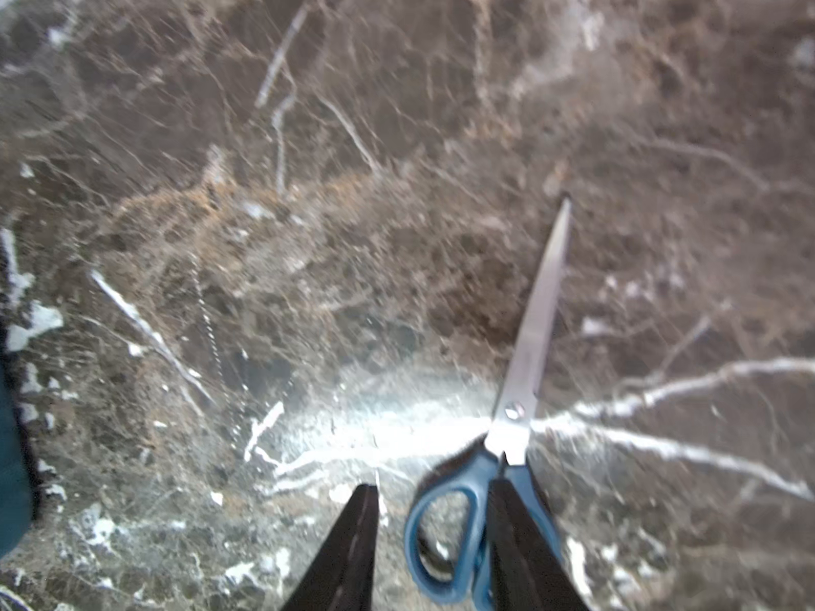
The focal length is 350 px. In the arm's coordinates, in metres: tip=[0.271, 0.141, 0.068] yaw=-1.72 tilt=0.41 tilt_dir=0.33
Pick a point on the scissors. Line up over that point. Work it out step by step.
Scissors: at (506, 440)
Where the gripper would land: (452, 416)
Error right in the picture: about 0.023 m
Error up in the picture: about -0.006 m
Picture right, in the arm's axes = (cos(yaw), sin(yaw)) = (cos(-1.72), sin(-1.72)) = (-0.149, -0.989)
Picture up, in the arm's axes = (-sin(yaw), cos(yaw)) = (0.989, -0.149)
Move = error right * picture right + error up * picture up = 0.023 * (-0.149, -0.989) + (-0.006) * (0.989, -0.149) = (-0.009, -0.022) m
Goal = tip + move = (0.271, 0.141) + (-0.009, -0.022) = (0.262, 0.119) m
Distance to move = sqrt((-0.009)^2 + (-0.022)^2) = 0.024 m
Lined up already (within 0.02 m)? 0.024 >= 0.02, so no
